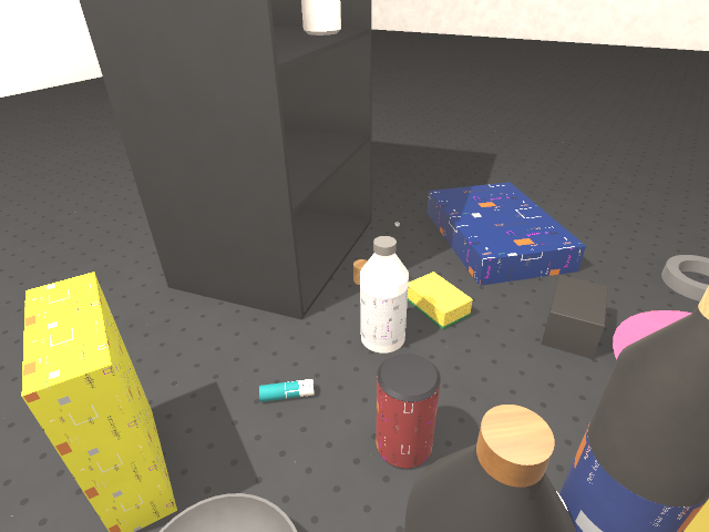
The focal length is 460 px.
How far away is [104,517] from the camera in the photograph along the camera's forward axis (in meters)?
0.433

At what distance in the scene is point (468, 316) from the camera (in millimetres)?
727

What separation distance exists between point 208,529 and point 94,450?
14.1 cm

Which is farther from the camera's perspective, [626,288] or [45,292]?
[626,288]

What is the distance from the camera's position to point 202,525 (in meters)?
0.446

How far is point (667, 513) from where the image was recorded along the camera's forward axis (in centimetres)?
32.7

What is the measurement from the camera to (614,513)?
0.351 meters

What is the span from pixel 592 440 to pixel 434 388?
146 millimetres

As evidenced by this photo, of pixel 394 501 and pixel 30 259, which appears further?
pixel 30 259

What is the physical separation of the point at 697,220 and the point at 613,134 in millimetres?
568

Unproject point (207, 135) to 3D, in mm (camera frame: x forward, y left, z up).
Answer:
(604, 195, 173)

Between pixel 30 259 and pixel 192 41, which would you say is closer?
pixel 192 41

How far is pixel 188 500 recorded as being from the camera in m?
0.491

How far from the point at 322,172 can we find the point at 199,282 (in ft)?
0.914

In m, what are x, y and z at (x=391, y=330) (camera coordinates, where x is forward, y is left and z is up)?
(0.645, -0.053, -0.092)

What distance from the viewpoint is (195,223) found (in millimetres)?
700

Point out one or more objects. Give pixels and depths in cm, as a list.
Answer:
- box [503,234]: 83.3 cm
- sponge [439,300]: 70.8 cm
- bottle [383,298]: 61.0 cm

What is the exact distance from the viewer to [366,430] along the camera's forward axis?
559 millimetres
